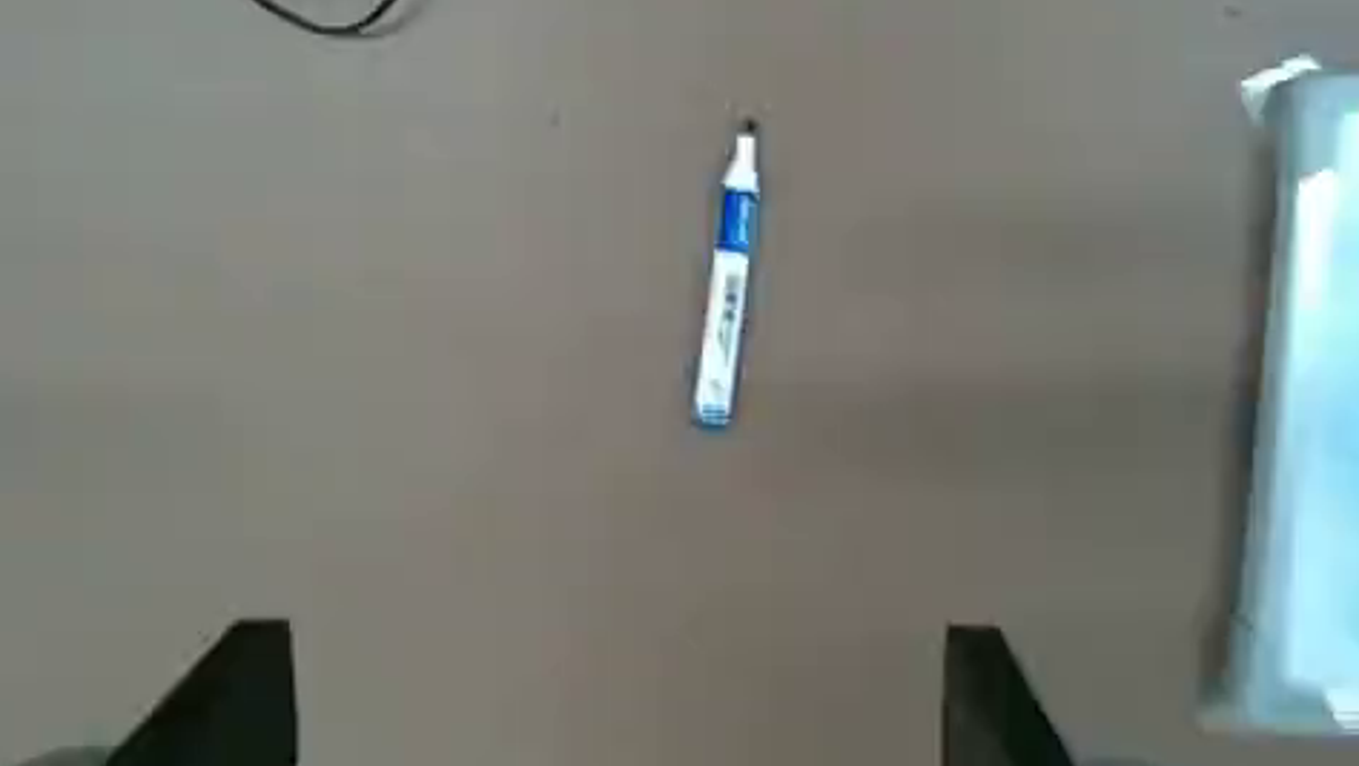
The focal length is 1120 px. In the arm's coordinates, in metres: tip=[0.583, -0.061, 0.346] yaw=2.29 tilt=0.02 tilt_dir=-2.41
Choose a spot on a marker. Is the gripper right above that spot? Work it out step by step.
Marker: pixel (726, 299)
Spot straight below the gripper: (679, 311)
Error right in the image ≈ 0.022 m
Error up in the image ≈ 0.006 m
Image right, in the arm's axes = (cos(yaw), sin(yaw)) = (cos(2.29), sin(2.29)) = (-0.659, 0.752)
Image up, in the arm's axes = (-sin(yaw), cos(yaw)) = (-0.752, -0.659)
Move = error right × image right + error up × image up = 0.022 × (-0.659, 0.752) + 0.006 × (-0.752, -0.659) = (-0.019, 0.013) m
Target = tip + move = (0.583, -0.061) + (-0.019, 0.013) = (0.564, -0.048) m
Distance to move = √((-0.019)² + 0.013²) = 0.023 m
Lined up (within 0.02 m)? 0.023 ≥ 0.02, so no
